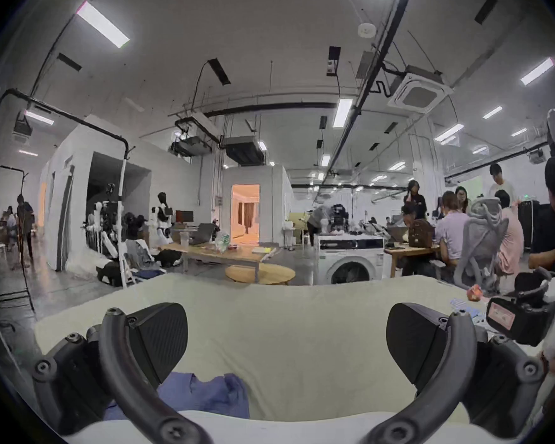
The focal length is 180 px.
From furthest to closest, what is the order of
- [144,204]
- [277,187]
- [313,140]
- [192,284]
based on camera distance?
[313,140] → [277,187] → [144,204] → [192,284]

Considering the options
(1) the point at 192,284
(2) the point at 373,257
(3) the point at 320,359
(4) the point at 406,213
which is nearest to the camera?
(3) the point at 320,359

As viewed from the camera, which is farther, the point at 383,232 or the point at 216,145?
the point at 216,145

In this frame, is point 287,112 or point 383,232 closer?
point 383,232

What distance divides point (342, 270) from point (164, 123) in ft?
23.588

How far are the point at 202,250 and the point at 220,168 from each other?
565.0cm

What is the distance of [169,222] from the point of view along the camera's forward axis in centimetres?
346.6

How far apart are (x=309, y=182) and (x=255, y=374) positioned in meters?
8.622

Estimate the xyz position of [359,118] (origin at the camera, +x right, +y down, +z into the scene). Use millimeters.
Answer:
(3307, -4199, 6023)

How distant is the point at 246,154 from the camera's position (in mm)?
5563

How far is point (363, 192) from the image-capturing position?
7.924 meters

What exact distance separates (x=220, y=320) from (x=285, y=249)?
5.566 meters

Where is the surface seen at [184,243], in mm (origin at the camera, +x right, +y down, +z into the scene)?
(-818, 192, 1447)

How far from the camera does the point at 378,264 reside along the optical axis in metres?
1.364

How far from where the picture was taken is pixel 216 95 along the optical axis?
4931 millimetres

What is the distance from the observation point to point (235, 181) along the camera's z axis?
21.379ft

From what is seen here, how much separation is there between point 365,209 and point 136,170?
900.1 centimetres

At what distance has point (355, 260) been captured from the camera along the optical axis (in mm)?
1390

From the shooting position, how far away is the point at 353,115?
3678 mm

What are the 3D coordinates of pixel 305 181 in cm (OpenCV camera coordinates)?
(135.9, -196.7, 845.9)

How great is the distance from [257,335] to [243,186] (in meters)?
6.385

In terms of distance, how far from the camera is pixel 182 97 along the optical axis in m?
4.718

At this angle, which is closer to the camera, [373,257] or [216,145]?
[373,257]
